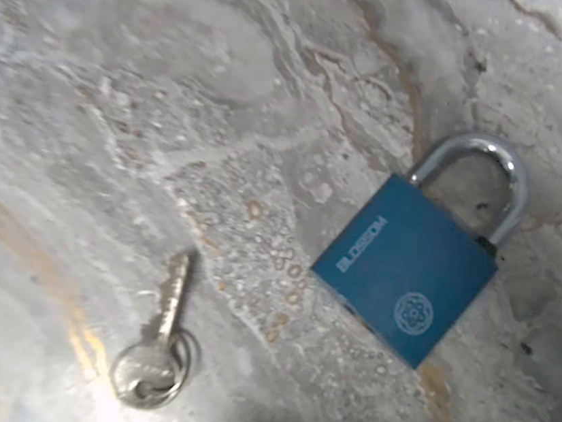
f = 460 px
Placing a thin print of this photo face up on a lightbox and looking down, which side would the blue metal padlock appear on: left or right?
Right.
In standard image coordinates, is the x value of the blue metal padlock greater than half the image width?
Yes.
